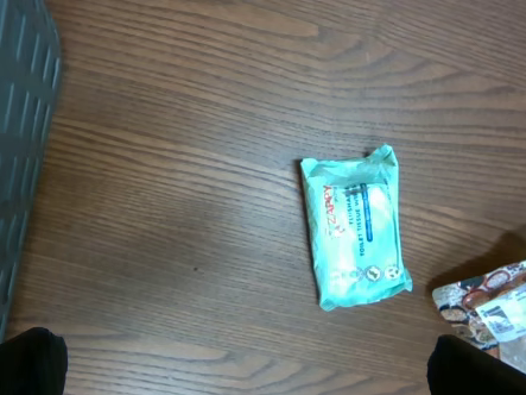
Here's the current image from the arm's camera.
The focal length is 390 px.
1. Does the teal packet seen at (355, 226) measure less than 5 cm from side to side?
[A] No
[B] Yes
A
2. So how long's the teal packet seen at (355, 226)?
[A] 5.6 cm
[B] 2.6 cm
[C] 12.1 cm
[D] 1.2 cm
C
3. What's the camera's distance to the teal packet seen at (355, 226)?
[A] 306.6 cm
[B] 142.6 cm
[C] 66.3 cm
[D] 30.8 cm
D
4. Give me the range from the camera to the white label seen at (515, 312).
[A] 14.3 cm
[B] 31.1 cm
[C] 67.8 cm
B
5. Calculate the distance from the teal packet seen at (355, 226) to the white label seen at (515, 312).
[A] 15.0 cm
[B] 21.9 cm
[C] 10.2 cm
A
